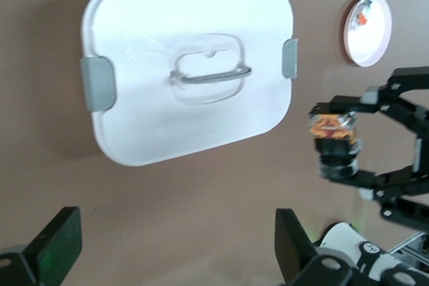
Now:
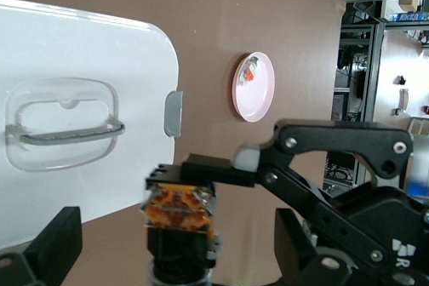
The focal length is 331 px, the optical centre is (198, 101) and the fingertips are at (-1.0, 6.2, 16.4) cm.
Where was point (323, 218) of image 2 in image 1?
[420, 129]
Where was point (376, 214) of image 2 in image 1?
out of view
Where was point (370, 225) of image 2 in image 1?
out of view
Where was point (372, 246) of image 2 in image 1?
out of view
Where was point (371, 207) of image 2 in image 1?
out of view
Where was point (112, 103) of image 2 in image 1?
[240, 52]
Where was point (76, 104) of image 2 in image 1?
[214, 54]
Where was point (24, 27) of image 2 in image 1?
out of view
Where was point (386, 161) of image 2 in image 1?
out of view
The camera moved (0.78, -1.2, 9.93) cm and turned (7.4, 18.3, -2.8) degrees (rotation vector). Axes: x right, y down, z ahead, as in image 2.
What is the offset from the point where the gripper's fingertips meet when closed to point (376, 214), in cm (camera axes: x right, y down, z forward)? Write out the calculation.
Same point in image 1: out of view, so can't triangulate
Estimated depth ≈ 19.6 cm
Right of the camera ≈ 10.7 cm
Down from the camera ≈ 6.8 cm
Offset = (right, down, depth) − fingertips = (10.7, 6.8, 19.6) − (-1.0, 6.2, 16.4) = (11.7, 0.6, 3.2) cm
Between the fingers? no
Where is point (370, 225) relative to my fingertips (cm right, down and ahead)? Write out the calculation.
Same point in image 1: out of view, so can't triangulate
Estimated depth ≈ 19.7 cm
Right of the camera ≈ 10.4 cm
Down from the camera ≈ 7.5 cm
Offset = (right, down, depth) − fingertips = (10.4, 7.5, 19.7) − (-1.0, 6.2, 16.4) = (11.4, 1.3, 3.3) cm
Between the fingers? no
